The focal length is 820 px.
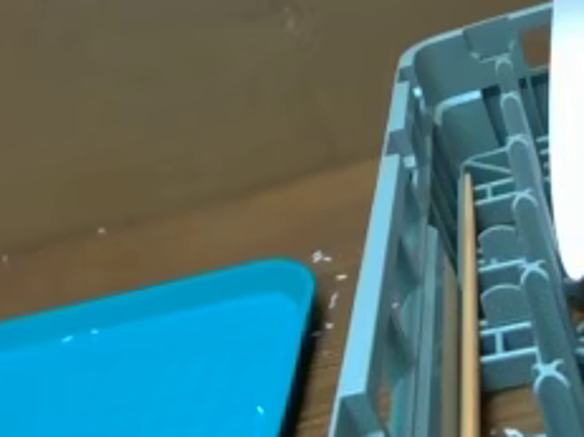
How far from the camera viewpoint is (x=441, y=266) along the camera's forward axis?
0.378m

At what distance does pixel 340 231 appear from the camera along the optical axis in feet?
1.840

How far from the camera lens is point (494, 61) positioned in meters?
0.502

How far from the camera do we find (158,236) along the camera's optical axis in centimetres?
67.1

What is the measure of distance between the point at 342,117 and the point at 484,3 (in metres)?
0.139

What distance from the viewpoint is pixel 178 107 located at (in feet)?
2.147

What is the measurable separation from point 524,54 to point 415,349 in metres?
0.268

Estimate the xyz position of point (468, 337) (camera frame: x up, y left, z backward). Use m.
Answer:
(-0.054, -0.081, -0.368)

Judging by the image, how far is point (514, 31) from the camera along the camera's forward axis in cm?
49.2

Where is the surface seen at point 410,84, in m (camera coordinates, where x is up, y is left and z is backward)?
(0.080, -0.072, -0.484)

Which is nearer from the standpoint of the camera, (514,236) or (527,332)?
(527,332)

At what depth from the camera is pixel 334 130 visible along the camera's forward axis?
0.640m

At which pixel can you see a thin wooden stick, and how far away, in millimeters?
[474,319], 379 millimeters

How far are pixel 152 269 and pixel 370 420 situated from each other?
15.65 inches

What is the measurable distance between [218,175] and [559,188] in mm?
367

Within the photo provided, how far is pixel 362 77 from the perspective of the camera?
613 mm

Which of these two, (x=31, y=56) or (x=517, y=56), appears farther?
(x=31, y=56)
